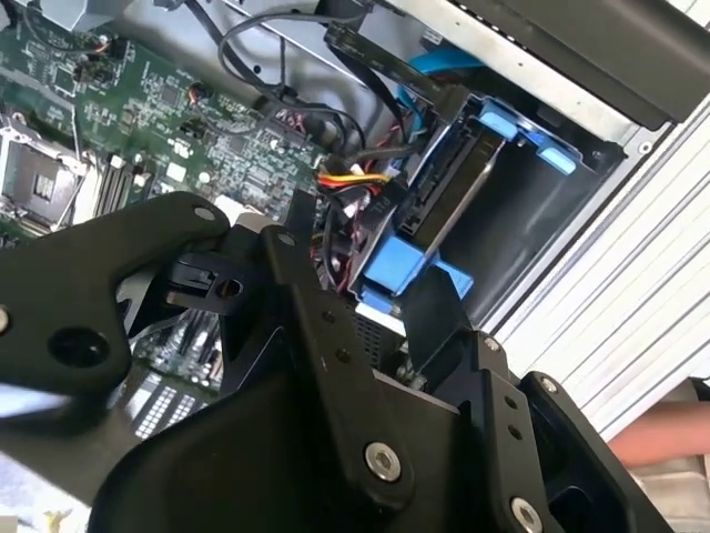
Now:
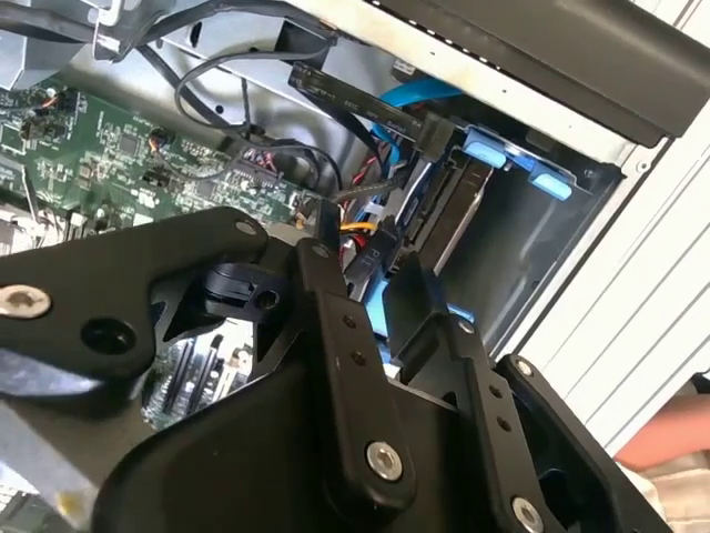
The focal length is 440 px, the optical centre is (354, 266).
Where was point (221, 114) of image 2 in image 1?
[258, 74]
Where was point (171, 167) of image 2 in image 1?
[207, 120]
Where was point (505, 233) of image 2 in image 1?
[514, 209]
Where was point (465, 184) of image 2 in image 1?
[477, 153]
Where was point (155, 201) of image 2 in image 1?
[189, 152]
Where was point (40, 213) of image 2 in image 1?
[83, 154]
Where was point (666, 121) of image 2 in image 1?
[669, 106]
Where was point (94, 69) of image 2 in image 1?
[145, 20]
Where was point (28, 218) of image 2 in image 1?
[72, 157]
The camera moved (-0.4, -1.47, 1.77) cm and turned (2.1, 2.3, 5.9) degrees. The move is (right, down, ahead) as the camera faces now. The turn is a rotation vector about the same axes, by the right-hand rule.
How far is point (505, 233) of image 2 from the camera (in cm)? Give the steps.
Same point in image 1: (514, 209)
Lens distortion: small
Corrected for the turn = (514, 209) rotated by (-2.1, -2.3, -5.9) degrees = (488, 211)
Disparity in y = 211 - 233 = -22 px
Pixels from centre = 211 - 266 = -55 px
Depth = (focal length · move down - pixels from centre · move ahead) / disparity = (440 · (-1.47) - (-55) · 1.77) / (-22) = (-646.8 - (-97.35)) / (-22) = -549.45 / (-22) = 25.0 cm
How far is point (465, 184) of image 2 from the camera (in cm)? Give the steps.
Same point in image 1: (477, 153)
Lens distortion: small
Corrected for the turn = (477, 153) rotated by (-2.1, -2.3, -5.9) degrees = (446, 160)
Disparity in y = 160 - 184 = -24 px
Pixels from centre = 160 - 266 = -106 px
Depth = (focal length · move down - pixels from centre · move ahead) / disparity = (440 · (-1.47) - (-106) · 1.77) / (-24) = (-646.8 - (-187.62)) / (-24) = -459.18 / (-24) = 19.1 cm
